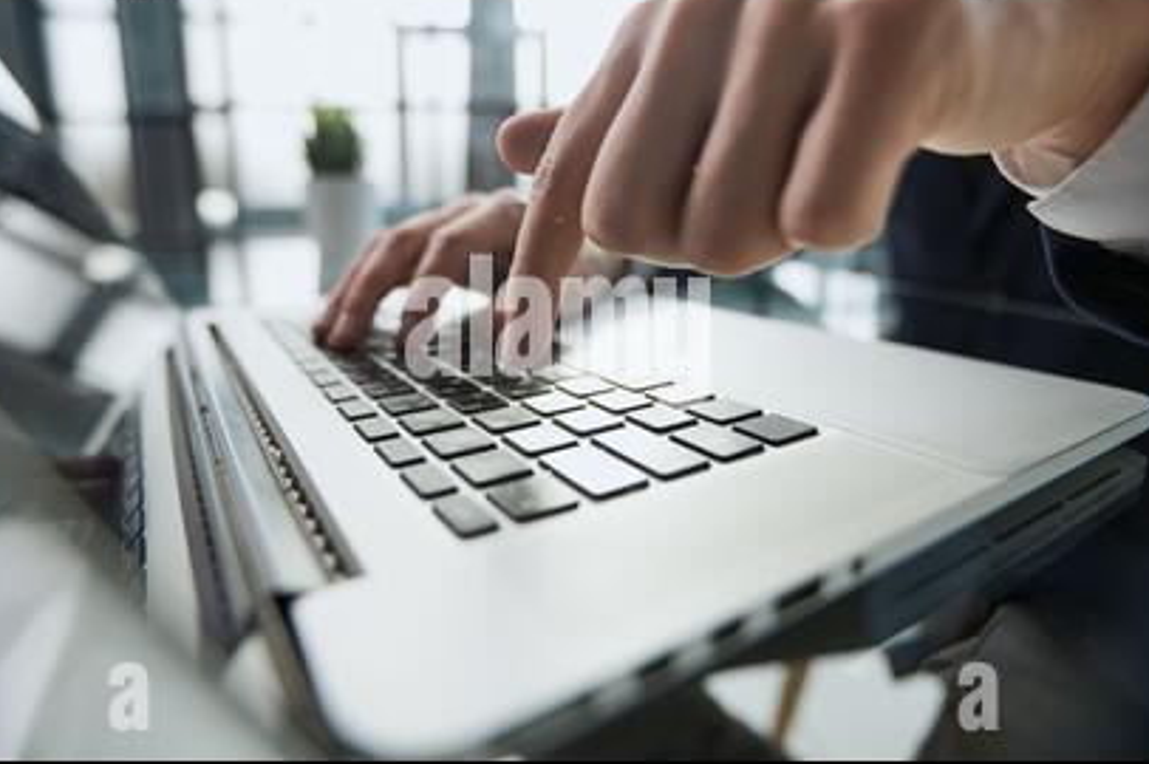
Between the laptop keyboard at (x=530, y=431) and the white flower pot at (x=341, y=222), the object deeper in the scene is the white flower pot.
